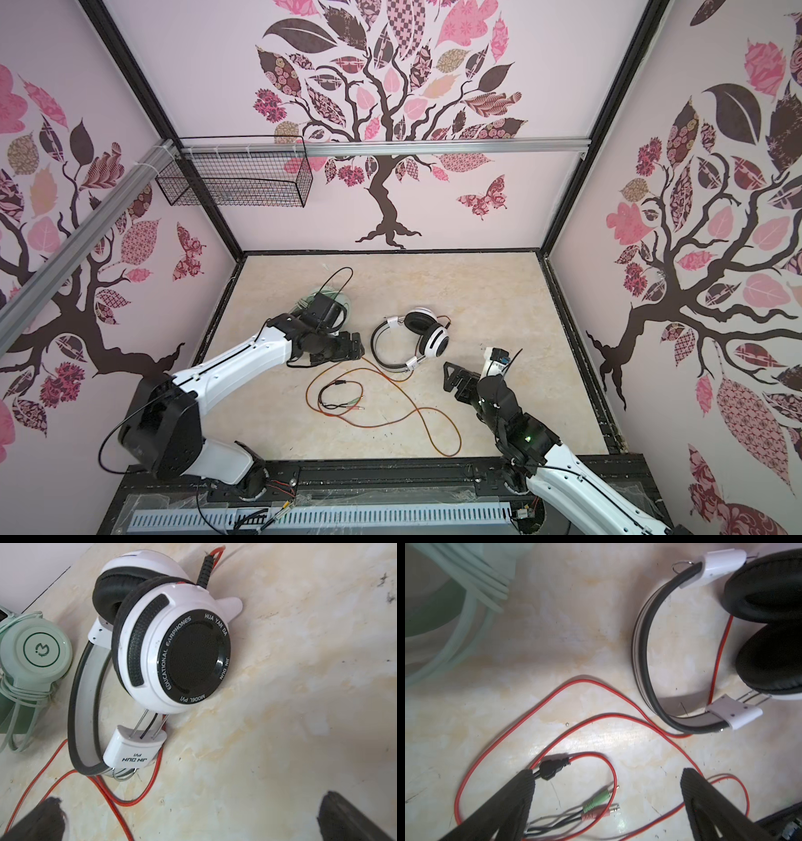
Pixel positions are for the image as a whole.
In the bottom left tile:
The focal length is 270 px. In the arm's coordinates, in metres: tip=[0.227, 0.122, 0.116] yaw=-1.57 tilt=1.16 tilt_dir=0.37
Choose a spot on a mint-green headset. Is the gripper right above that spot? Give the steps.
Mint-green headset: at (37, 653)
Where the gripper would land: (297, 818)
Gap right in the picture ≈ -0.328 m
Gap up in the picture ≈ 0.212 m
Picture right, in the arm's axes = (cos(yaw), sin(yaw)) = (cos(-1.57), sin(-1.57)) = (0.001, -1.000)
Picture up, in the arm's axes = (-sin(yaw), cos(yaw)) = (1.000, 0.001)
Move = gap right × picture right + gap up × picture up = -0.328 × (0.001, -1.000) + 0.212 × (1.000, 0.001) = (0.212, 0.328) m
Target = tip + move = (0.227, 0.122) + (0.212, 0.328) = (0.439, 0.450) m
Distance to move = √(0.212² + 0.328²) = 0.391 m
Lined up (within 0.02 m)? 0.391 ≥ 0.02, so no
